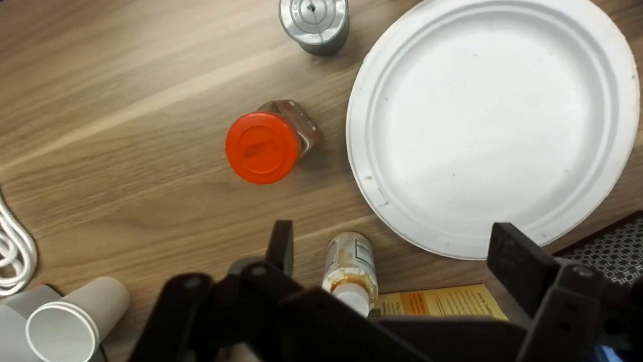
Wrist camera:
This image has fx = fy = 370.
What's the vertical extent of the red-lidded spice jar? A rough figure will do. It's 108 mm tall.
